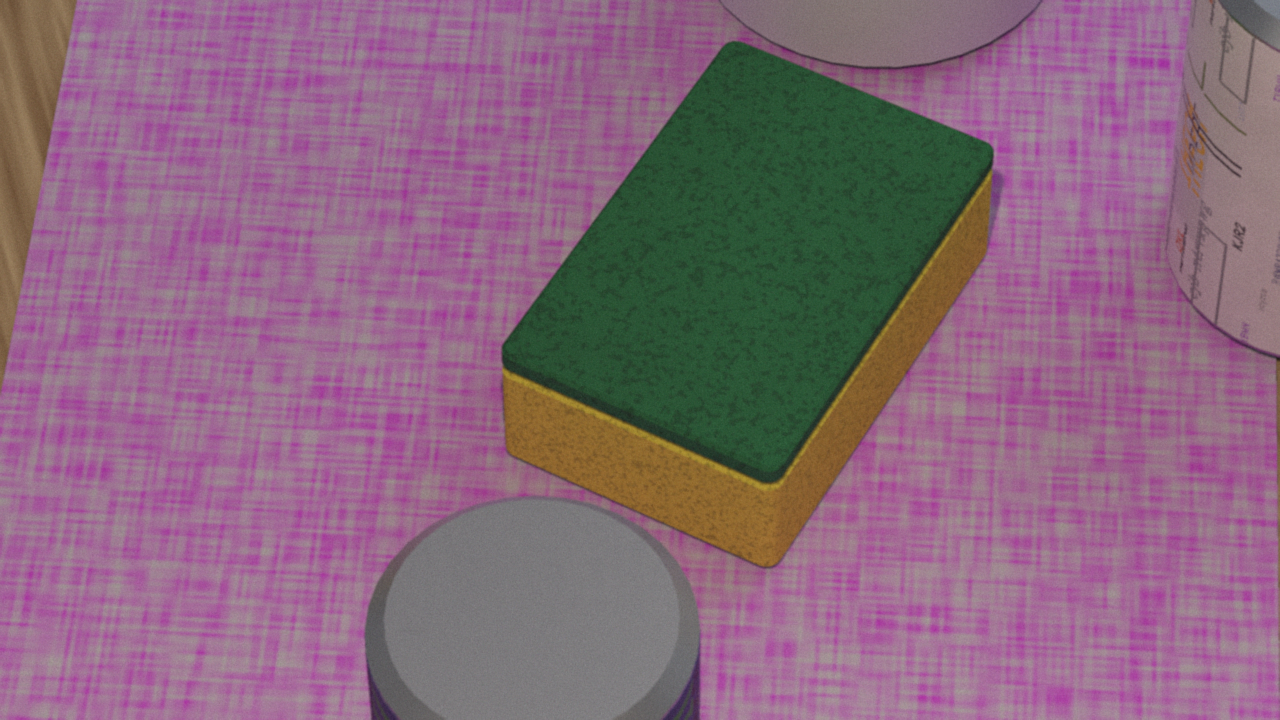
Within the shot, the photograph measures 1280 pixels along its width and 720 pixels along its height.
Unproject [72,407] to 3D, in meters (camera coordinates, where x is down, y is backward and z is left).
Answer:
(0.011, -1.159, 0.133)

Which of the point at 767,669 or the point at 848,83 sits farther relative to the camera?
the point at 848,83

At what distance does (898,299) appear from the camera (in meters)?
1.132

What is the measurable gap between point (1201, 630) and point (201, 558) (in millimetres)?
228

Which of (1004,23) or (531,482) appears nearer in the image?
(531,482)

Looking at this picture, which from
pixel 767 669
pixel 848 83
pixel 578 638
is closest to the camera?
pixel 578 638

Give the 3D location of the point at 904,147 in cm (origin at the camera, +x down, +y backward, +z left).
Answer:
(-5.0, -115.7, -6.2)

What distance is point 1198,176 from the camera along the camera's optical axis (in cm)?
114.0

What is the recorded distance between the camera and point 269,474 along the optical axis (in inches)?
45.15

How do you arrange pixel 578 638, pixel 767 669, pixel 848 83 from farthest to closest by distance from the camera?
pixel 848 83 > pixel 767 669 > pixel 578 638

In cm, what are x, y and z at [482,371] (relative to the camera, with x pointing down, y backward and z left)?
(0.3, -116.5, 3.7)

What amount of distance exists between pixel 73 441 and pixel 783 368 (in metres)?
0.169

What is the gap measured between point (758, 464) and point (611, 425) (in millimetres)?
38

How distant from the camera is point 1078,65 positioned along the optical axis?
1224 millimetres

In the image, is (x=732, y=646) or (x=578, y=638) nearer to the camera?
(x=578, y=638)

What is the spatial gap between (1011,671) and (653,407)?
3.93 inches

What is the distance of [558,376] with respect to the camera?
1.115 m

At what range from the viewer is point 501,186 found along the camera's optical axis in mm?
1201

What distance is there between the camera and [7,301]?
1181 millimetres

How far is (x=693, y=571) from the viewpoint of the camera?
3.703ft

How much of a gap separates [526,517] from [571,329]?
0.467ft

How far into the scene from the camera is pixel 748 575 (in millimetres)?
1128

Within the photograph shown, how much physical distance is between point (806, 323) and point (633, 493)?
56 mm
